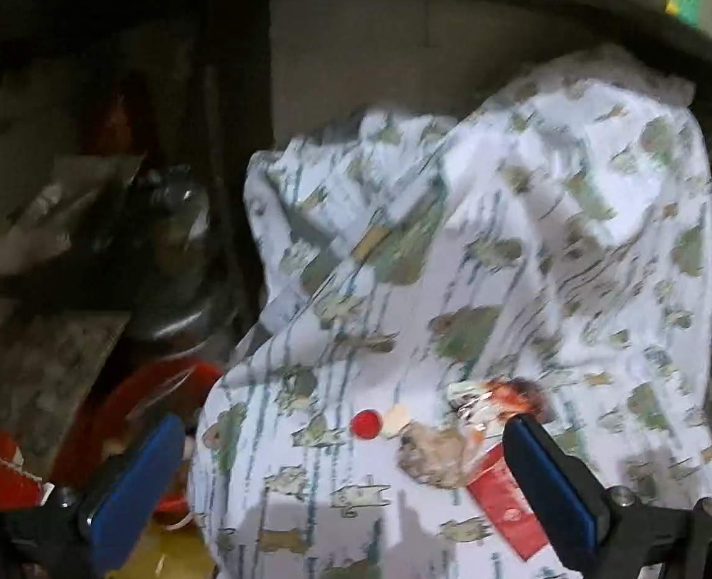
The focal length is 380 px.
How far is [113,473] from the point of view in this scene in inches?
2.71

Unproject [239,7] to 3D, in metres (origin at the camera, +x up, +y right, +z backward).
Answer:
(0.411, -0.164, -0.414)

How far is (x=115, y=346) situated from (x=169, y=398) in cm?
14.4

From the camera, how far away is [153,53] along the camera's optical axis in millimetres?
494

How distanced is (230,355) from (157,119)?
0.39 metres

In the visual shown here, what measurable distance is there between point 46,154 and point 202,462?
642mm

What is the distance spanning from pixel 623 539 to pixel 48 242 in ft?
1.78

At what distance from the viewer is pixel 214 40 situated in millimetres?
367

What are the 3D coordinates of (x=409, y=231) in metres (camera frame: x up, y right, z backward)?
(0.041, 0.038, -0.262)

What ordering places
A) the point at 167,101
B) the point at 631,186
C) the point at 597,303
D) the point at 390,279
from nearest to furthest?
the point at 390,279 < the point at 631,186 < the point at 597,303 < the point at 167,101

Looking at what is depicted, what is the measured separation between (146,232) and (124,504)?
0.42 meters

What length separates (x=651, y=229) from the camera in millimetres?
376

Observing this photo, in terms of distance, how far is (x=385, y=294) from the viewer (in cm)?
28.2

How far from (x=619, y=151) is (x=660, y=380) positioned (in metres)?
0.31

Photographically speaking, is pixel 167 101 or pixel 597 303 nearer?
pixel 597 303

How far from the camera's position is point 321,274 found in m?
0.39

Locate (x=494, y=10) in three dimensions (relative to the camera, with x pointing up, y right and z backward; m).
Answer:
(0.532, 0.267, -0.537)

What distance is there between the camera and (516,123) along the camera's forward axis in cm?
41.0

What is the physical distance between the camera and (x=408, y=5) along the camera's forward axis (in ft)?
1.79

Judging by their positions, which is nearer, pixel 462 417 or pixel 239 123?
pixel 462 417

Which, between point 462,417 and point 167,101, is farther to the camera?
point 167,101

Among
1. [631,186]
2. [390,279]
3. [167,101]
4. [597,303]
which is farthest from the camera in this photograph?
[167,101]

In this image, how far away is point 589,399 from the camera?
1.234 feet
